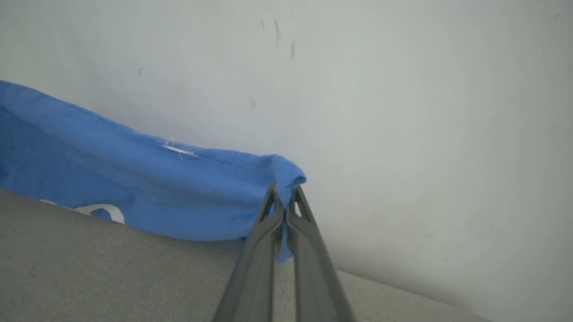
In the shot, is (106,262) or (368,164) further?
(368,164)

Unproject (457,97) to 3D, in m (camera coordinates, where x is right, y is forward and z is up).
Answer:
(0.176, 0.225, 0.084)

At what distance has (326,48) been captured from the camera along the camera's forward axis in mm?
233

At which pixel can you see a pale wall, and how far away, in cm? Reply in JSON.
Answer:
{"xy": [403, 112], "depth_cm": 24.7}

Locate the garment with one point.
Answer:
(147, 188)

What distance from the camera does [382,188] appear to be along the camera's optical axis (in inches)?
11.98

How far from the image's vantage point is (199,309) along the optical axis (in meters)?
0.16

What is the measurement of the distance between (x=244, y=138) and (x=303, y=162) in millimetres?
92

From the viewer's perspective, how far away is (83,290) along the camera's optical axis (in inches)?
6.30

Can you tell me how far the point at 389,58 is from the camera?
223 mm

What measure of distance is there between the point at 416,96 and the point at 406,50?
48mm

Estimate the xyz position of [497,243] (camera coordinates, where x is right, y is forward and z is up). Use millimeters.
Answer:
(299, 303, -93)

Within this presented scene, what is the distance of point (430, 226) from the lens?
0.32 meters

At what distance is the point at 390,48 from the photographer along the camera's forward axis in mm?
219

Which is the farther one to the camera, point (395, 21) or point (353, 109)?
point (353, 109)

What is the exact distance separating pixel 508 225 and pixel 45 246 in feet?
1.70

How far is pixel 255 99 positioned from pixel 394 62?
0.16m

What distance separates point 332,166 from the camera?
306 millimetres

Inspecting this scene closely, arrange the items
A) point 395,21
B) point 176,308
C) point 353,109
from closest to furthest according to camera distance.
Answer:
point 176,308
point 395,21
point 353,109
